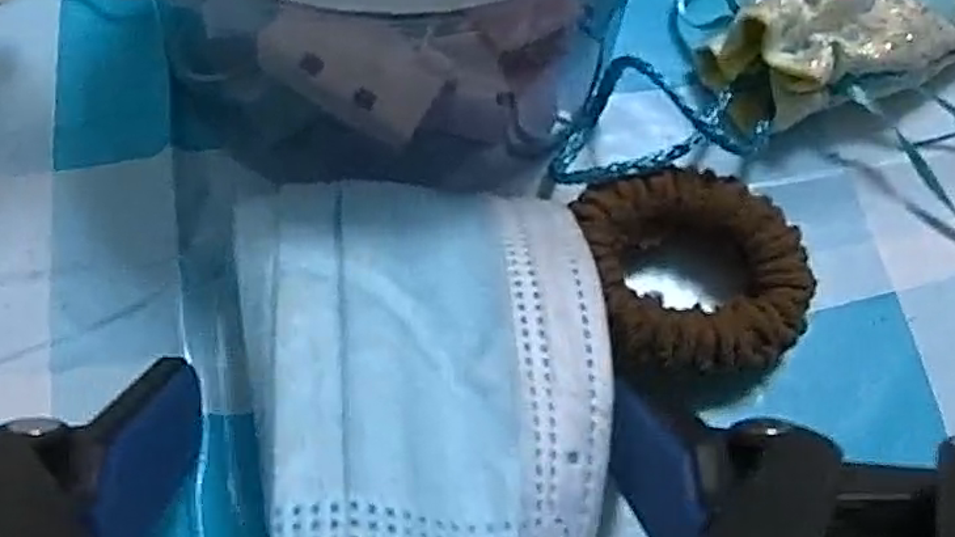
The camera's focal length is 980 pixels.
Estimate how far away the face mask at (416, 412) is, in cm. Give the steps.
Physical span ≈ 4.9 cm
Edge pixels: (258, 422), (609, 402)
Span in the image = √((609 − 258)² + (422 − 402)²) = 352 px
Distance from the camera = focal length × physical span ÷ span in the image = 980 × 4.9 ÷ 352 = 13.6 cm
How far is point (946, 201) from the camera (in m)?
0.184
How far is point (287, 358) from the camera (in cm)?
13.1
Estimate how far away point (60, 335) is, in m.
0.166
